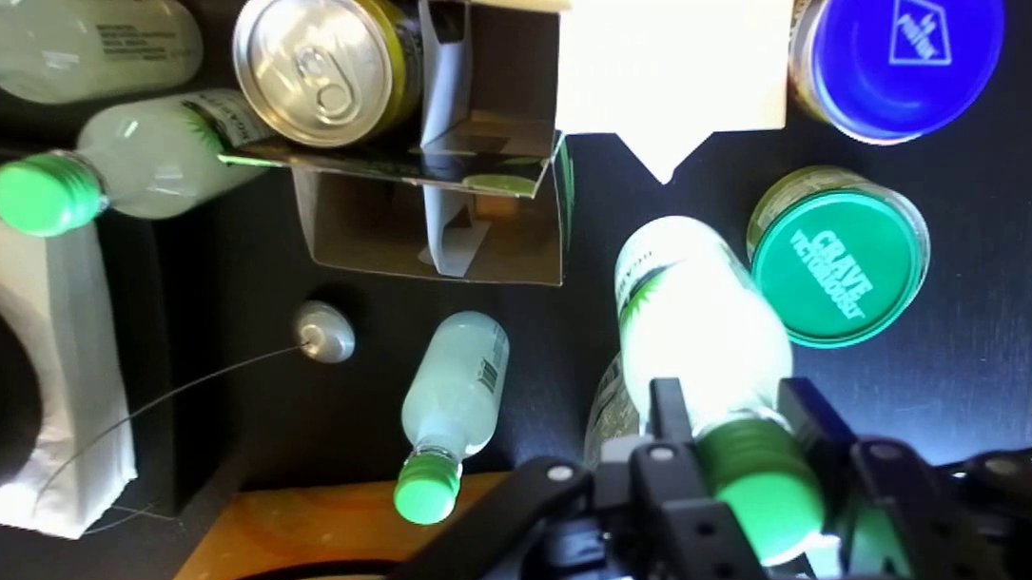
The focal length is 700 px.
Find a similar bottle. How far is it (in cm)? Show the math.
Pixel: (457, 381)
Opposite edges: (405, 399), (490, 437)
Span in the image = √((490 − 405)² + (437 − 399)²) = 93 px
Physical span ≈ 4.7 cm
Distance from the camera = focal length × physical span ÷ span in the image = 700 × 4.7 ÷ 93 = 35.4 cm
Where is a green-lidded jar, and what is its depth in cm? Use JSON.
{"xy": [844, 265], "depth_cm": 37.1}
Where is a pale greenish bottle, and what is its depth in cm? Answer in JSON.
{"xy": [701, 323], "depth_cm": 19.3}
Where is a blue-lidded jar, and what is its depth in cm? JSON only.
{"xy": [910, 56], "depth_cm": 32.8}
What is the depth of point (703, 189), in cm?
41.7
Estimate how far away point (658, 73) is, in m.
0.383
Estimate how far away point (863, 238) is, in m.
0.363
